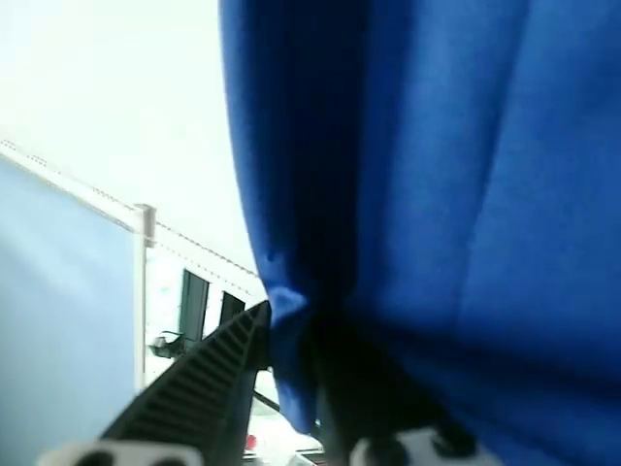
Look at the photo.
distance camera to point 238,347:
11cm
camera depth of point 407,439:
8cm
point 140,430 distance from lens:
8cm
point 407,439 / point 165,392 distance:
5cm
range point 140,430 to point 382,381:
5cm
